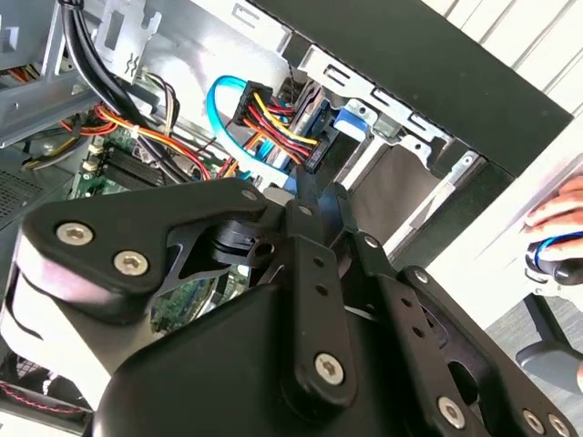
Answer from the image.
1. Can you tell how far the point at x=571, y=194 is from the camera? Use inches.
13.8 inches
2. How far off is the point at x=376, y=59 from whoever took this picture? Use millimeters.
154 millimeters
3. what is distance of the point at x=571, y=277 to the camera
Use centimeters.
36.0 centimeters
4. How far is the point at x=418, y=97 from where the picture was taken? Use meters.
0.161 meters
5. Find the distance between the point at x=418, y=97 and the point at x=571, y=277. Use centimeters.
32.3 centimeters
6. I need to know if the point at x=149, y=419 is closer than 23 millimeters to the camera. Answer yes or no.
no
